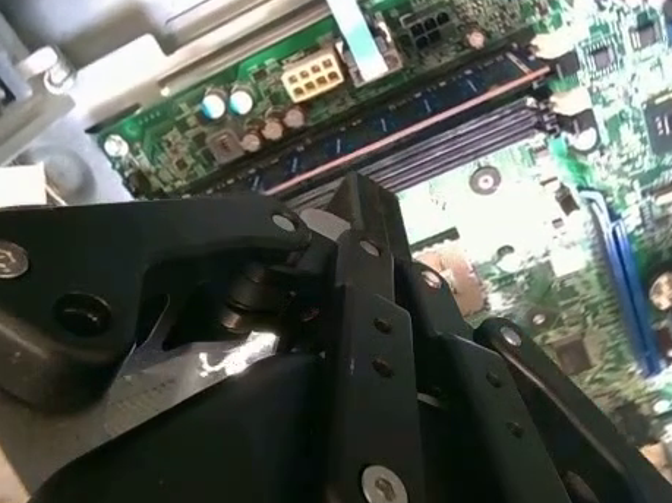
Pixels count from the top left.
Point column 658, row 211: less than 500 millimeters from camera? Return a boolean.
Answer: True
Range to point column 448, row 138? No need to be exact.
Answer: ~204 millimeters
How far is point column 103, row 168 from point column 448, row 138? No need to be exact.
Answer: ~135 millimeters
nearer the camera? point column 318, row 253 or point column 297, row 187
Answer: Point column 318, row 253
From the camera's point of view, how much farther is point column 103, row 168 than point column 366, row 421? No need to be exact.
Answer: ~157 millimeters
